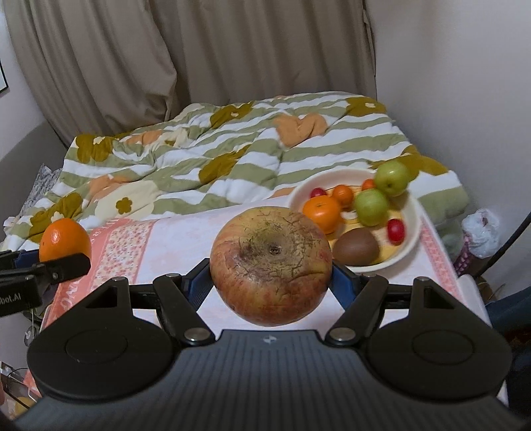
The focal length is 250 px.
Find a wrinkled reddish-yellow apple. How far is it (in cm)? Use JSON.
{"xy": [270, 265], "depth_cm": 10.8}
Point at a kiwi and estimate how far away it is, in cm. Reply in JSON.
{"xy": [355, 247], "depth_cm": 28.4}
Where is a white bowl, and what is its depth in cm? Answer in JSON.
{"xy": [413, 232], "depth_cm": 29.4}
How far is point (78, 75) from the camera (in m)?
1.02
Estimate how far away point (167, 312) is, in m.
0.07
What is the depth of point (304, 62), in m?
1.25
